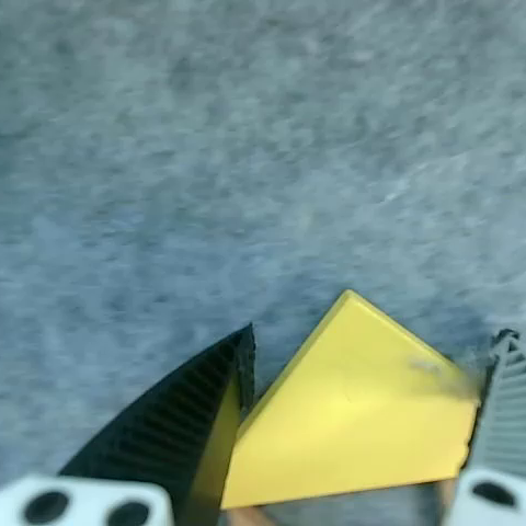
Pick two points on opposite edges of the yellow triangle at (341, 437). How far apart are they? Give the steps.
True span: about 4.1 cm
Edges: (271, 386), (405, 484)
Span in pixels = sqrt((405 - 271)^2 + (484 - 386)^2) = 166 px
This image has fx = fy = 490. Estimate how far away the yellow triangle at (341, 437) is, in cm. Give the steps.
Distance from the camera = focal length * true span / span in pixels = 490 * 4.1 / 166 = 12.1 cm
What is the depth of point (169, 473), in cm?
8.2
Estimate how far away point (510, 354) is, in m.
0.107
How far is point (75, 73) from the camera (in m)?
0.108
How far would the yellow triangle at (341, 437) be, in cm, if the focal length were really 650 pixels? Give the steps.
Distance from the camera = focal length * true span / span in pixels = 650 * 4.1 / 166 = 16.1 cm
